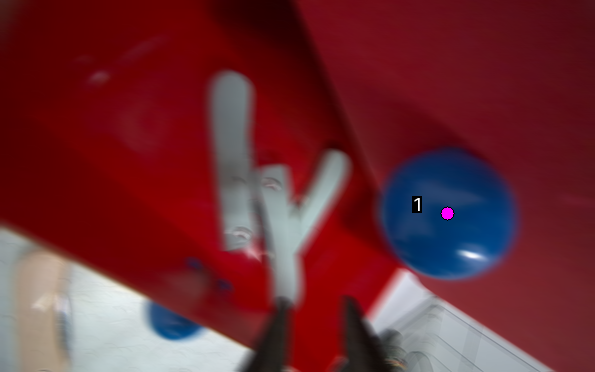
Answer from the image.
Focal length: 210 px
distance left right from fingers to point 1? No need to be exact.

Right by 30 millimetres

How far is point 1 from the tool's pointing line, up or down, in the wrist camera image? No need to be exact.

Up by 63 millimetres

